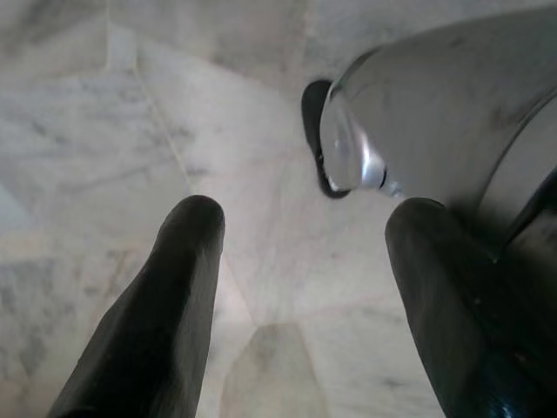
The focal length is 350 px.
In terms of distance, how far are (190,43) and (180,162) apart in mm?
185

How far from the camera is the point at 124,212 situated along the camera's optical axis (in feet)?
2.044

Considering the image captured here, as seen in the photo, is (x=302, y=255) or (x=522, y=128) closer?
(x=522, y=128)

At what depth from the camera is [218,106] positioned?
0.558 metres

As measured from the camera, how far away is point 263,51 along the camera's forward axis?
53.1 cm

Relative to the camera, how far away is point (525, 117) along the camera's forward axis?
87 mm

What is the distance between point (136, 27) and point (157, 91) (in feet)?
0.316

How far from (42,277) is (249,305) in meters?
0.406

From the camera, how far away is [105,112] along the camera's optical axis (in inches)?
22.39

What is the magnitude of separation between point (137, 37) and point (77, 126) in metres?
0.177

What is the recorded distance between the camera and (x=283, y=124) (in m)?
0.563

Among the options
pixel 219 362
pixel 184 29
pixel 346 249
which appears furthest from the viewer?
pixel 219 362

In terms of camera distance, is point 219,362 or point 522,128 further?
point 219,362

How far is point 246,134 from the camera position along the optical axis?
1.869 feet

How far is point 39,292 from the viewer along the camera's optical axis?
2.254 feet

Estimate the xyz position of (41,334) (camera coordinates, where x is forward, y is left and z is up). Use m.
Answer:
(0.725, 0.495, -0.260)

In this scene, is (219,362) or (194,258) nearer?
(194,258)

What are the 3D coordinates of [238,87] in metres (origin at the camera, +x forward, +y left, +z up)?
(0.548, 0.063, 0.191)

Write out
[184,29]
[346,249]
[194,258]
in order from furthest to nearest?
[346,249]
[184,29]
[194,258]

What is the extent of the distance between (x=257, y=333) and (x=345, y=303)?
0.604 ft

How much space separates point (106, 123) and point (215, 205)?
0.561 meters

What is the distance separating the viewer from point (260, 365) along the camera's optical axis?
0.721 metres

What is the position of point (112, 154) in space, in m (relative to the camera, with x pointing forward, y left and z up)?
(0.591, 0.281, 0.093)
